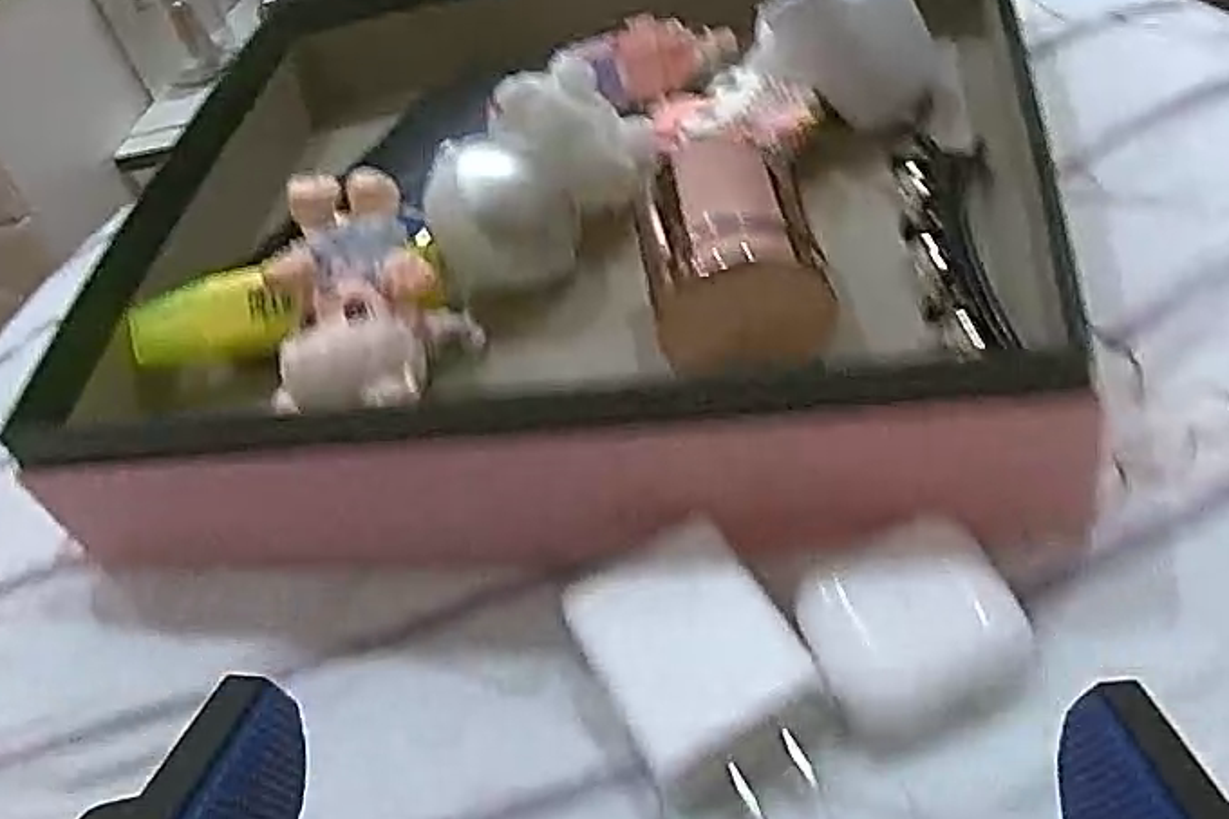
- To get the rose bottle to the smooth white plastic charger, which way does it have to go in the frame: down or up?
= down
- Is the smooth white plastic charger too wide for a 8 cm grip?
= no
